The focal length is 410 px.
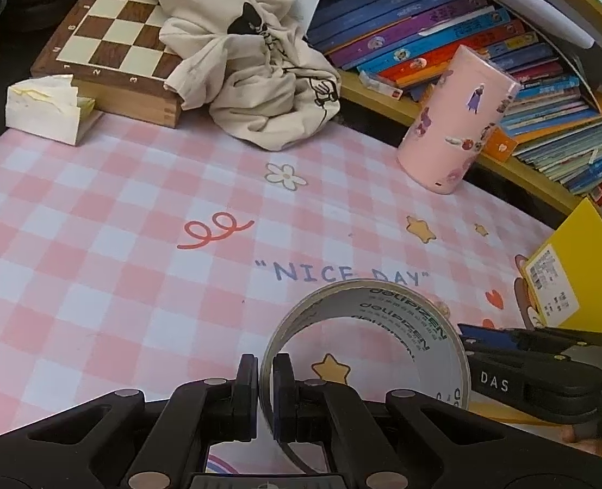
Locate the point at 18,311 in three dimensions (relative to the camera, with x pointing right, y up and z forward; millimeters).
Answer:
(-156, -36, 183)

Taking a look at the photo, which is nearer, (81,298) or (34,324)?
(34,324)

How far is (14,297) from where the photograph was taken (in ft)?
0.62

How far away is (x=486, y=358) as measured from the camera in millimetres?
196

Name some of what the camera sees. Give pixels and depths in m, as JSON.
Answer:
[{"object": "tape roll", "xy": [370, 352], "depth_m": 0.260}]

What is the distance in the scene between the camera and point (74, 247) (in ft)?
0.75

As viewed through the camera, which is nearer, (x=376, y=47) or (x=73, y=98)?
(x=73, y=98)

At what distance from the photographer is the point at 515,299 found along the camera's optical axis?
0.38 meters

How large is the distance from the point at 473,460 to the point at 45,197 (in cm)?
28.8

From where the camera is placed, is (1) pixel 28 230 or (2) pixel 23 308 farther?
(1) pixel 28 230

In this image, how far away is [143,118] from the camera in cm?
33.9

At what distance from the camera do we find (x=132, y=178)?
28.9 centimetres

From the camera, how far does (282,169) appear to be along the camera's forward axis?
0.37 m

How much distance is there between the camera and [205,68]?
11.43 inches

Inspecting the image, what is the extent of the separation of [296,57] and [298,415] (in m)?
0.37

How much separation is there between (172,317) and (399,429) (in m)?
0.17

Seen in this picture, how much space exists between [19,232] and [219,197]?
153mm

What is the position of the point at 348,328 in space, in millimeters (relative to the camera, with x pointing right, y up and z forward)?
(32, -56, 267)
